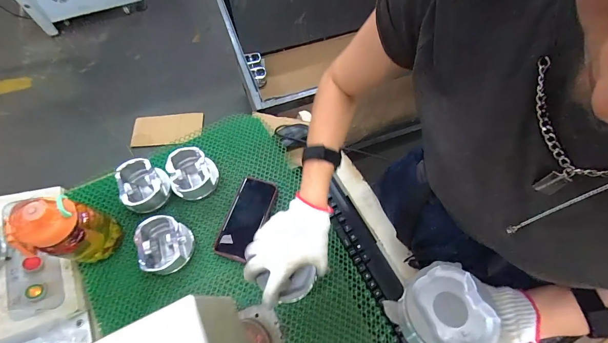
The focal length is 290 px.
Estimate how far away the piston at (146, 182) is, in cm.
56.4
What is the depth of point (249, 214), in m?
0.556
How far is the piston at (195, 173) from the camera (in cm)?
58.1
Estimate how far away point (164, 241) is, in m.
0.490
